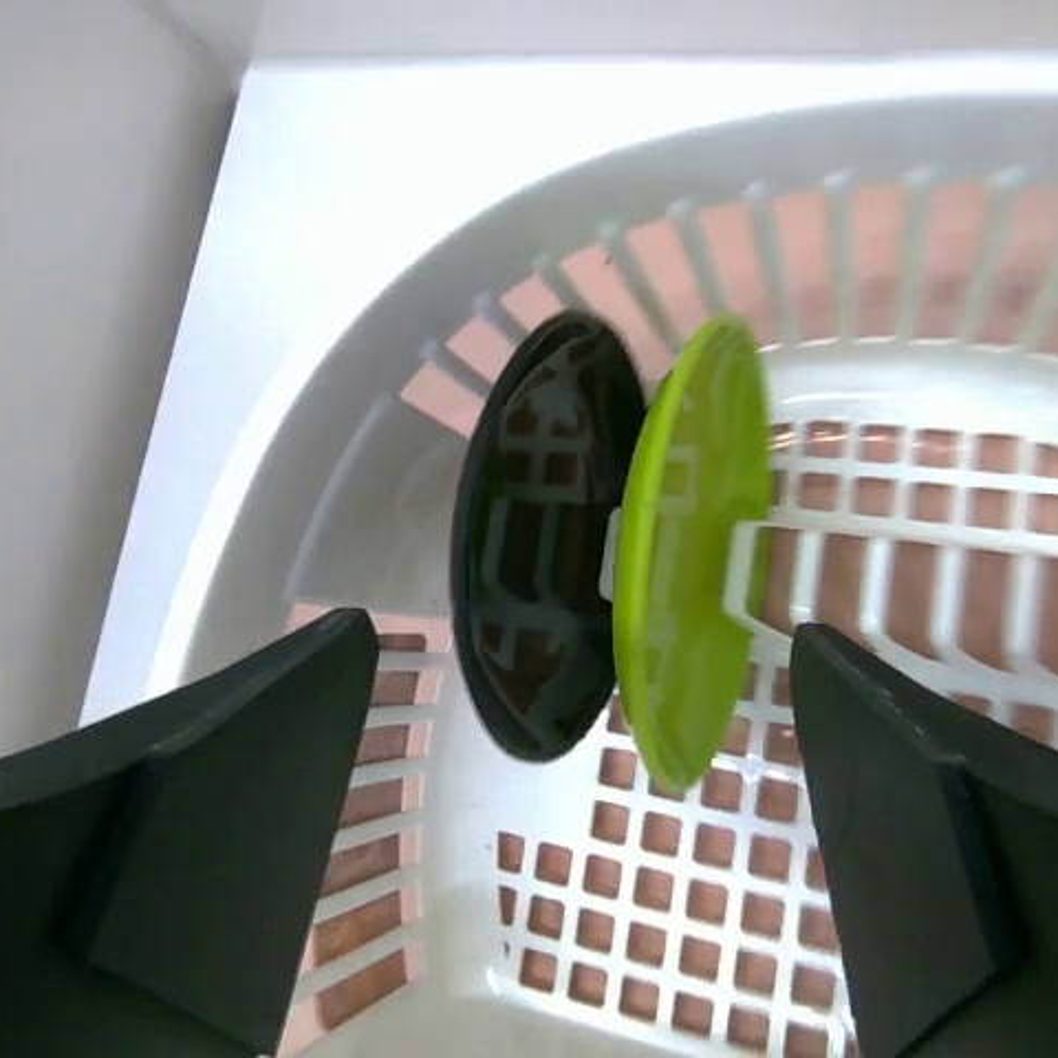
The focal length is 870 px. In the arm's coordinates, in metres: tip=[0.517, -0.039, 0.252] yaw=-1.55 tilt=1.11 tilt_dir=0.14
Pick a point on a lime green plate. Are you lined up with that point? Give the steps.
Lime green plate: pixel (697, 479)
Spot straight below the gripper: (677, 669)
Error right in the picture: about 0.006 m
Error up in the picture: about 0.056 m
Picture right, in the arm's axes = (cos(yaw), sin(yaw)) = (cos(-1.55), sin(-1.55)) = (0.021, -1.000)
Picture up, in the arm's axes = (-sin(yaw), cos(yaw)) = (1.000, 0.021)
Move = error right * picture right + error up * picture up = 0.006 * (0.021, -1.000) + 0.056 * (1.000, 0.021) = (0.056, -0.005) m
New position = tip + move = (0.517, -0.039) + (0.056, -0.005) = (0.573, -0.044) m
Length of the move = sqrt(0.056^2 + (-0.005)^2) = 0.056 m
Lined up (within 0.02 m)? 0.056 >= 0.02, so no
